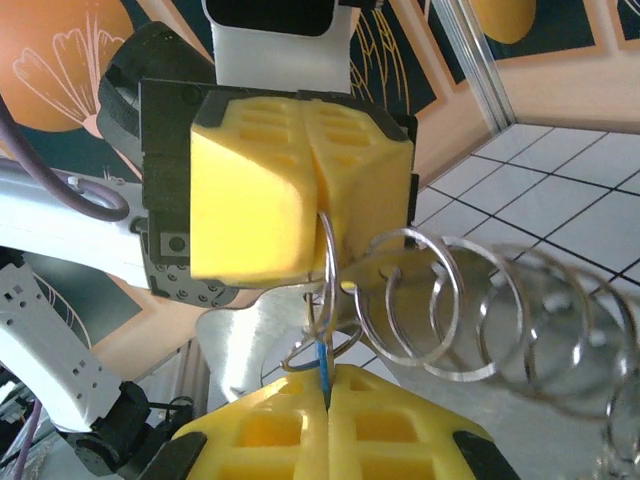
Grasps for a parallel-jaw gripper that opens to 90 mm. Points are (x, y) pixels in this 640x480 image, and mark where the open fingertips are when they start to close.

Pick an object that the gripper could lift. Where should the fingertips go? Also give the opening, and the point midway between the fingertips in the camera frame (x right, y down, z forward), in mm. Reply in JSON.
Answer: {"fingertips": [[593, 300], [628, 284]], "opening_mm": 31, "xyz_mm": [262, 44, 352]}

